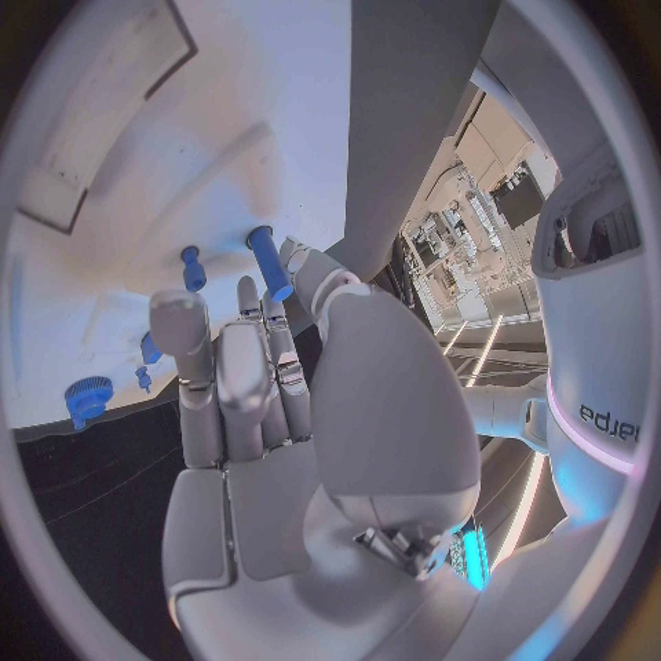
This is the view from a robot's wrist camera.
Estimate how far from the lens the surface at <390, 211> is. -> approx. 24.5 cm
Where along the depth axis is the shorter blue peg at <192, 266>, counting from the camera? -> approx. 8.9 cm
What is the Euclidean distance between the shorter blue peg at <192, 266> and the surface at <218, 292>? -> approx. 6.8 cm
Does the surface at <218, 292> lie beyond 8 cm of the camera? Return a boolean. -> true
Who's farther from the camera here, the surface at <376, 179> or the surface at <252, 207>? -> the surface at <376, 179>
